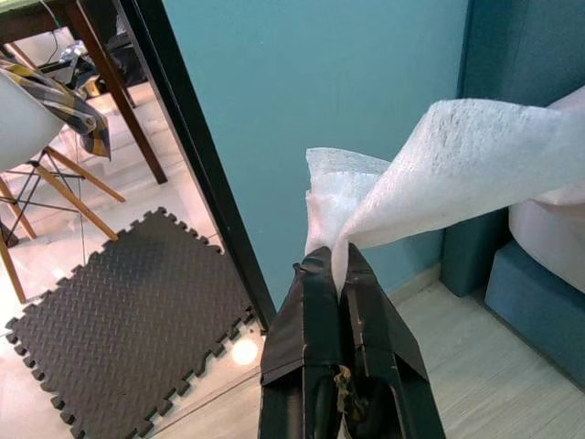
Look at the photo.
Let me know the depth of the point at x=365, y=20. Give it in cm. 44.3 centimeters
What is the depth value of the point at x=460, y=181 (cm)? 7.1 centimeters
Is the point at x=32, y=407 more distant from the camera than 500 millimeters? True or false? True
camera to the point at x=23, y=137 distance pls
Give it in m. 0.885 meters
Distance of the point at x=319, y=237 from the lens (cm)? 10.0 centimeters
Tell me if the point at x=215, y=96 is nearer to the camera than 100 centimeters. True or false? True
